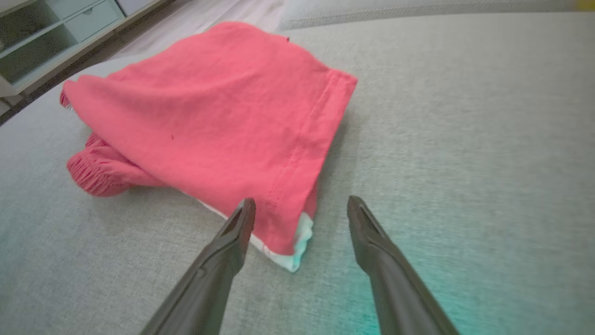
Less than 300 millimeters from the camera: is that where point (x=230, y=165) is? Yes.
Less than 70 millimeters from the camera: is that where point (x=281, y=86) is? No.
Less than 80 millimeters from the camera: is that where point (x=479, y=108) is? No.
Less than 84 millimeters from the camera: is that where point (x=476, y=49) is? No.
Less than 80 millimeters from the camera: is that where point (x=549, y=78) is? No.
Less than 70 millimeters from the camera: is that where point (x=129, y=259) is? No.
